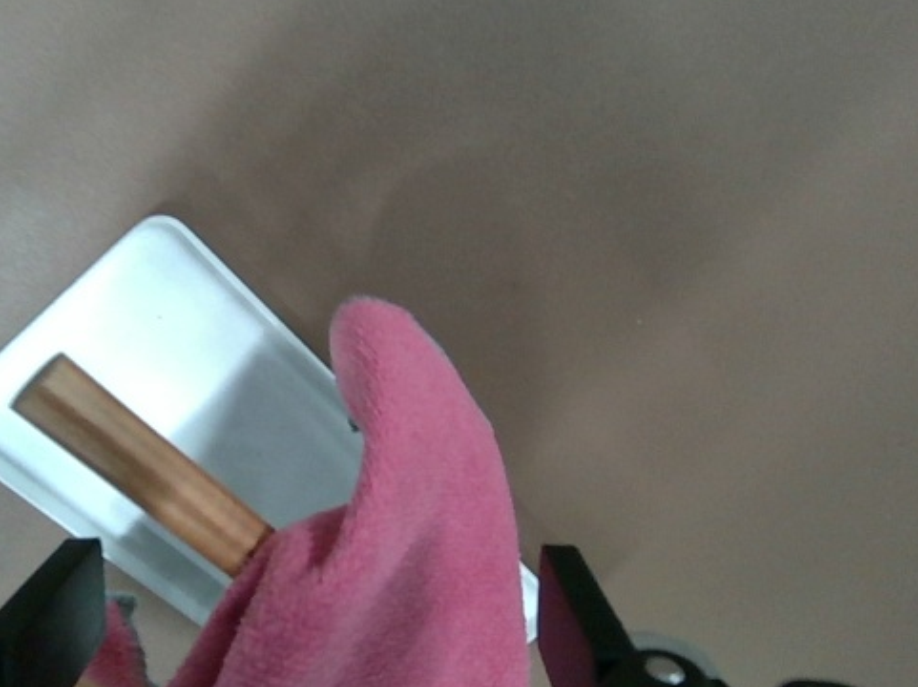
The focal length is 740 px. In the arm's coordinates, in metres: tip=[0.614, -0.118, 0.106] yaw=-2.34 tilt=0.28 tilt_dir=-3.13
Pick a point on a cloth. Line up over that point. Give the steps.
Cloth: at (365, 634)
Spot straight below the gripper: (322, 587)
Offset right in the image ≈ 0.008 m
Offset up in the image ≈ -0.006 m
Image right, in the arm's axes = (cos(yaw), sin(yaw)) = (cos(-2.34), sin(-2.34)) = (-0.696, -0.718)
Image up, in the arm's axes = (-sin(yaw), cos(yaw)) = (0.718, -0.696)
Move = offset right × image right + offset up × image up = 0.008 × (-0.696, -0.718) + (-0.006) × (0.718, -0.696) = (-0.010, -0.002) m
Goal = tip + move = (0.614, -0.118) + (-0.010, -0.002) = (0.604, -0.120) m
Distance to move = √((-0.010)² + (-0.002)²) = 0.010 m
Lined up already (within 0.02 m)? 0.010 < 0.02, so yes
